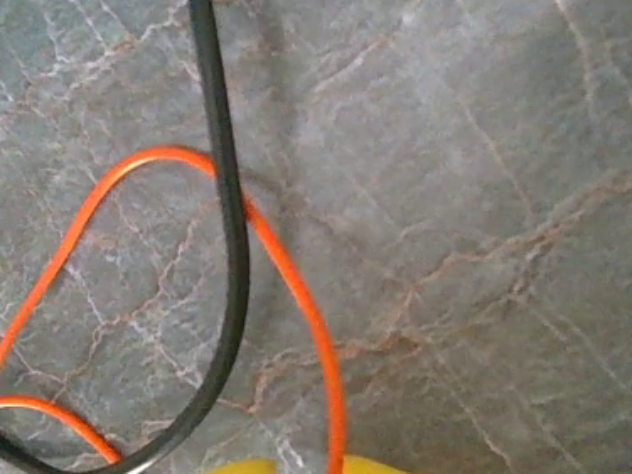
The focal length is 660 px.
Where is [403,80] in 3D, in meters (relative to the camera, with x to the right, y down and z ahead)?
(0.011, -0.020, 0.085)

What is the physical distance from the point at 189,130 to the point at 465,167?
4.2 centimetres

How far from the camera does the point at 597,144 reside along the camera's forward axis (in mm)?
77

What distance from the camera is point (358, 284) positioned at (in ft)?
0.31

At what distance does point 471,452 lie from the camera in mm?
91

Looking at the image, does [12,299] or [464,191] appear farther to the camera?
[12,299]

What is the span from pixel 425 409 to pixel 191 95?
0.187 ft

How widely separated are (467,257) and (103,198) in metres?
0.06

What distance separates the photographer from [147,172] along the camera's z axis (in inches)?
4.10

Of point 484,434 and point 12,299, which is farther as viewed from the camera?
point 12,299

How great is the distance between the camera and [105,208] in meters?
0.11

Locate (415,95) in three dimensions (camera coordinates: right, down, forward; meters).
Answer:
(0.013, -0.018, 0.084)

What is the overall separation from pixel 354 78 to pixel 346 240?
0.02m

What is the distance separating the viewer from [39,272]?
0.12 meters

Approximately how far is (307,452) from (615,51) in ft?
0.23

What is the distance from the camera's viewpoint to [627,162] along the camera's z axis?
3.00 inches

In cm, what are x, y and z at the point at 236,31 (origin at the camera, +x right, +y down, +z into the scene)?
(-1.1, -2.9, 9.3)

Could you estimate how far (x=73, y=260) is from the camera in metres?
0.12

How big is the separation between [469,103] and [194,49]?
41 mm

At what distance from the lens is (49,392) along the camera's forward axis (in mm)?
125
